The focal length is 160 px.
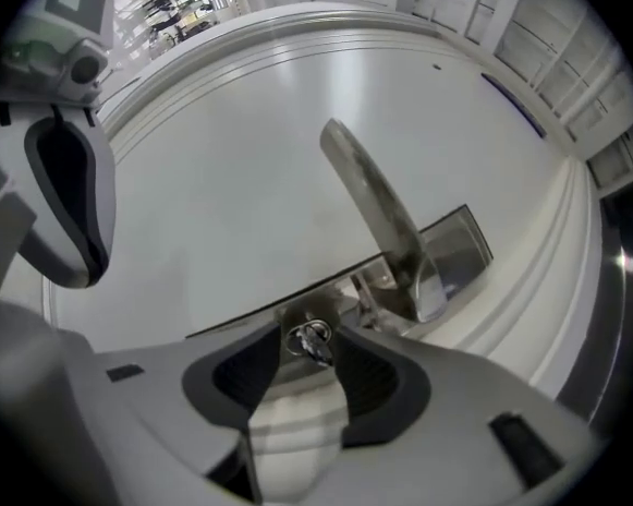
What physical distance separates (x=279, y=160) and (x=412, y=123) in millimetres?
187

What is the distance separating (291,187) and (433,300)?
0.151m

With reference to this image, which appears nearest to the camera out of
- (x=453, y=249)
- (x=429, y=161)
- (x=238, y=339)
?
(x=238, y=339)

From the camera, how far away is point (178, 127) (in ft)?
0.632

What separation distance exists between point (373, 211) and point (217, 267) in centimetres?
14.9

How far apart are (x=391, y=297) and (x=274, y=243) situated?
107 mm

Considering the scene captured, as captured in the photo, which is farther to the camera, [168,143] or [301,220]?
[168,143]

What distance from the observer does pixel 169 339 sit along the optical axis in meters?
0.135

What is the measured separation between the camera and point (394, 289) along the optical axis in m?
0.095

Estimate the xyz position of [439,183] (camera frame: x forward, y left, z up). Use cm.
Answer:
(15.0, -13.9, 7.5)

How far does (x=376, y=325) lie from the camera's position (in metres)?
0.129

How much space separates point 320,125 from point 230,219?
158 millimetres

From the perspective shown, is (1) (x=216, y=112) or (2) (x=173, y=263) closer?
(2) (x=173, y=263)

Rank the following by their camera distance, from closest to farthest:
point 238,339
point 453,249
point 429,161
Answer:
point 238,339, point 453,249, point 429,161

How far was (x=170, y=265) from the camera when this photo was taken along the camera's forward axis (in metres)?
0.150

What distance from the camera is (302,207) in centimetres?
15.3

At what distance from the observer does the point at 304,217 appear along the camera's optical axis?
151 millimetres

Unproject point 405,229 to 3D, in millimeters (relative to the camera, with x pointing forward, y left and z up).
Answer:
(75, -44, 11)

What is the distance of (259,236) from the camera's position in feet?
0.493

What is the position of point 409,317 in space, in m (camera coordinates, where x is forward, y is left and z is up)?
(0.085, -0.053, -0.037)

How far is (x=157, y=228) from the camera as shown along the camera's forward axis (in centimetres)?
15.9

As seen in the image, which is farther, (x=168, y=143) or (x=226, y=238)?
(x=168, y=143)
